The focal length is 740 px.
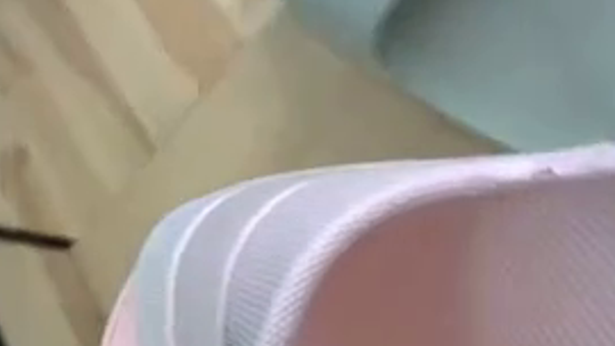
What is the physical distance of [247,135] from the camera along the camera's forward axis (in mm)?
380

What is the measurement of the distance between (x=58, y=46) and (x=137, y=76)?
0.093 meters

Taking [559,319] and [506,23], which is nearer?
[559,319]

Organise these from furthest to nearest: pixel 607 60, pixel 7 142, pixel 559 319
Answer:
pixel 7 142 > pixel 607 60 > pixel 559 319

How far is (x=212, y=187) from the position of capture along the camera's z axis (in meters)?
0.383

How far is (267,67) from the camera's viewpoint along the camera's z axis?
382 mm

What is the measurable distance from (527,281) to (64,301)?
0.407 meters

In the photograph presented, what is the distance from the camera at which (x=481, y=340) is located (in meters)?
0.141

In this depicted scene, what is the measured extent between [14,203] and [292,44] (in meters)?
0.276

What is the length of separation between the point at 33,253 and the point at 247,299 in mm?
453

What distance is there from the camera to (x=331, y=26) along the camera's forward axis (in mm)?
305

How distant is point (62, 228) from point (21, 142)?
87 mm

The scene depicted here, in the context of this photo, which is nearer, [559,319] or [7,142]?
[559,319]

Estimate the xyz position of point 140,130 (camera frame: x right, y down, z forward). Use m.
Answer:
(-0.111, -0.028, 0.482)

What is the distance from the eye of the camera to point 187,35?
47.9cm

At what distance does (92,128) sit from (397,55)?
0.272 m

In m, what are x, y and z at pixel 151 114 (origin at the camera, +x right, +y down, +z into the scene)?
(-0.103, -0.038, 0.481)

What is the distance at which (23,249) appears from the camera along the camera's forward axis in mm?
516

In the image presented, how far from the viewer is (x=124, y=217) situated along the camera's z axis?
41.0 cm

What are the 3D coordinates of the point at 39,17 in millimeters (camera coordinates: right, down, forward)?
(-207, -121, 563)

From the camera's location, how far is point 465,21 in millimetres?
304

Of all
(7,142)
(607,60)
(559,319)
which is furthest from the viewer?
(7,142)
